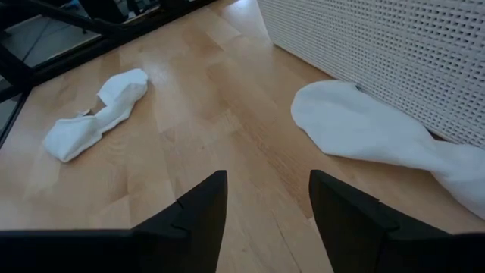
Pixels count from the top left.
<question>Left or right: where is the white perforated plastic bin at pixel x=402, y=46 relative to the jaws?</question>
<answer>right</answer>
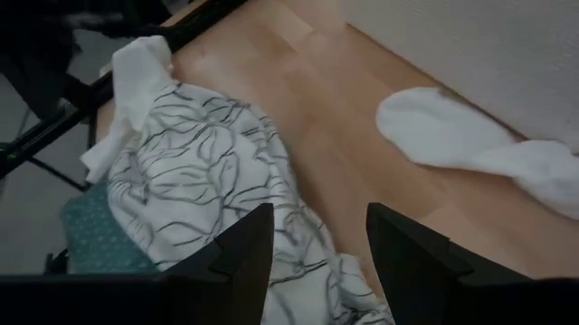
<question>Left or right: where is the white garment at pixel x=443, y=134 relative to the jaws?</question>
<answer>right</answer>
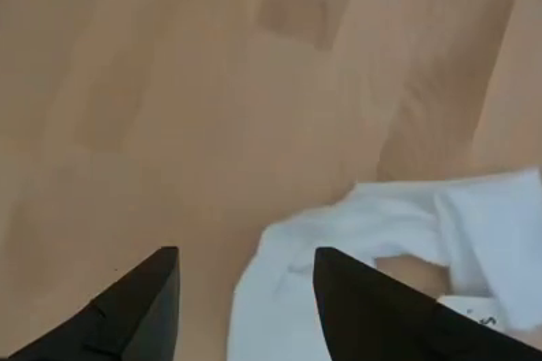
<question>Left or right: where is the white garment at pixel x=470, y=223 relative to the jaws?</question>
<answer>right</answer>
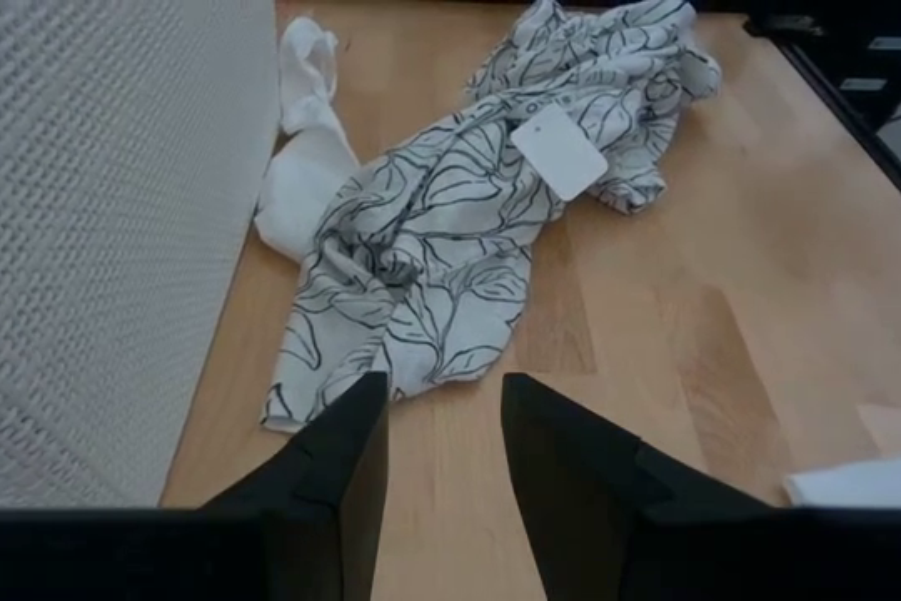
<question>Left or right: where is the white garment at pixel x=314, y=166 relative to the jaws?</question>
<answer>left</answer>
